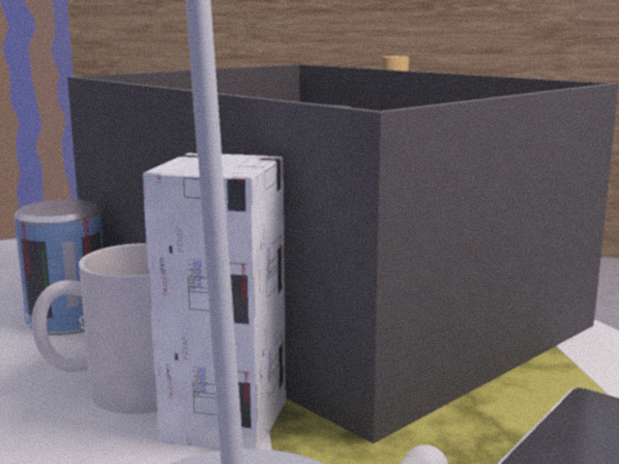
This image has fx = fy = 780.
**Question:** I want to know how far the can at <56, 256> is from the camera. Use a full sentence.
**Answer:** The can at <56, 256> sits 67.5 cm from the camera.

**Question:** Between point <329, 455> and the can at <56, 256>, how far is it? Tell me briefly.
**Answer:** Straight-line distance, the can at <56, 256> to point <329, 455>: 31.3 cm.

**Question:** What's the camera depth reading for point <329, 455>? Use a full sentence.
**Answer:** In this image, the depth of point <329, 455> is roughly 50.5 cm.

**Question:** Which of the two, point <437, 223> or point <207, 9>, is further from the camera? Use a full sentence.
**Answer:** From the camera's viewpoint, the farther of point <437, 223> and point <207, 9> is point <437, 223>.

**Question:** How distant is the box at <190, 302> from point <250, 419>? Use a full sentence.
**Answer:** The distance separating point <250, 419> and the box at <190, 302> is roughly 8.6 cm.

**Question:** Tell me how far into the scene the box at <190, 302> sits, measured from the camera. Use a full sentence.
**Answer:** The z-distance from the camera to the box at <190, 302> is 48.8 cm.

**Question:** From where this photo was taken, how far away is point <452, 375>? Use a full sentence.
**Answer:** From the lens, point <452, 375> is about 56.9 cm away.

